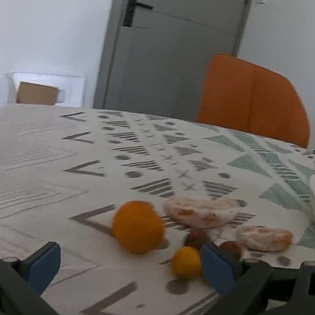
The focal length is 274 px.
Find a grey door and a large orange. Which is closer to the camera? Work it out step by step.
Grey door: at (179, 17), depth ≈ 142.8 cm
Large orange: at (139, 226), depth ≈ 19.8 cm
Comparison: 19.8 < 142.8
Closer to the camera: large orange
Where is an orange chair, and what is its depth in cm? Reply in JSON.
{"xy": [252, 98], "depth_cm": 81.2}
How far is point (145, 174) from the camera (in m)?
0.302
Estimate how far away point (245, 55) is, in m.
1.529
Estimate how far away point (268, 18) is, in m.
1.268
